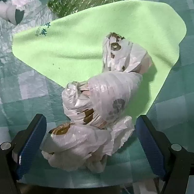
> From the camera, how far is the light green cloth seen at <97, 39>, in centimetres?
The camera is 13.2 cm from the light green cloth seen at <97, 39>.
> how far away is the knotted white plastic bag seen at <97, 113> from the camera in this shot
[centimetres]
Close to 10.6 cm.
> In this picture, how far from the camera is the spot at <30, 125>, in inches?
Its depth is about 3.8 in.
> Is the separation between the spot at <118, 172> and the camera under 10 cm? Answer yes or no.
no
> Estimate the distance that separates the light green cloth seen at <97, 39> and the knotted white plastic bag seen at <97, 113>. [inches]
~2.8 in
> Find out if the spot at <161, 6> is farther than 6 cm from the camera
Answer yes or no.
yes
